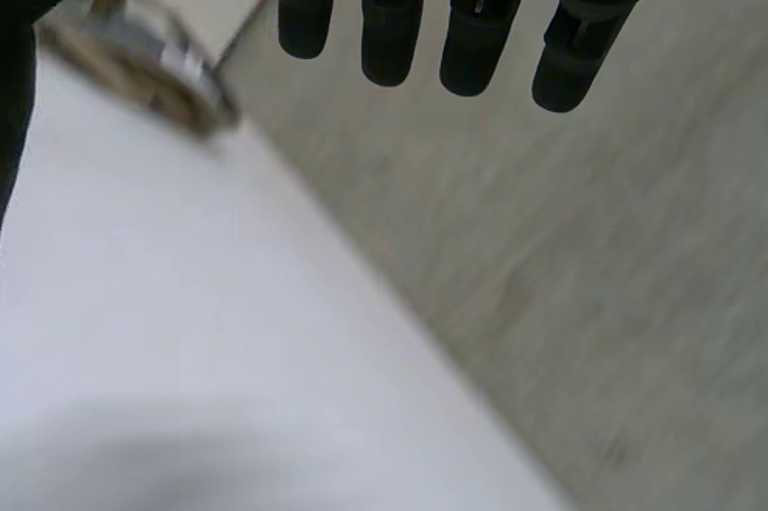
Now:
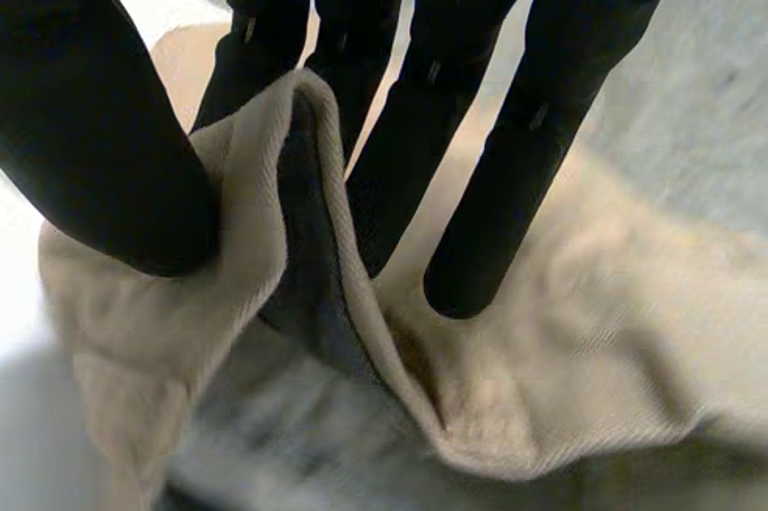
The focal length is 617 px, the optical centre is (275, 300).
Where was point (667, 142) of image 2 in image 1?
[538, 348]
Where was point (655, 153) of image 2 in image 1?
[527, 354]
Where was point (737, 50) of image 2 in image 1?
[607, 291]
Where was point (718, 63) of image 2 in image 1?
[591, 296]
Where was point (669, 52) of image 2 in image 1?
[558, 274]
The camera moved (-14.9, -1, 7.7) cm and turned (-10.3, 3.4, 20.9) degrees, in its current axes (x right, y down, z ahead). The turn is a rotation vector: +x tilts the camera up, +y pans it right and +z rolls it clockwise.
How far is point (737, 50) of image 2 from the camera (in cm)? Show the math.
Match in image 1: (607, 291)
Lens distortion: small
With the camera's turn undone = (607, 291) rotated by (10.3, -3.4, -20.9) degrees = (528, 69)
Parallax in x = 528 − 737 = -209 px
Pixels from centre = 528 − 275 = 253 px
Depth = (focal length × move right − pixels from centre × move ahead) / parallax = (617 × (-14.9) − 253 × 7.7) / (-209) = (-9193.3 − 1948.1) / (-209) = -11141.4 / (-209) = 53.3 cm
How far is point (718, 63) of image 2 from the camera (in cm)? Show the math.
Match in image 1: (591, 296)
Lens distortion: small
With the camera's turn undone = (591, 296) rotated by (10.3, -3.4, -20.9) degrees = (514, 80)
Parallax in x = 514 − 718 = -204 px
Pixels from centre = 514 − 275 = 239 px
Depth = (focal length × move right − pixels from centre × move ahead) / parallax = (617 × (-14.9) − 239 × 7.7) / (-204) = (-9193.3 − 1840.3) / (-204) = -11033.6 / (-204) = 54.1 cm
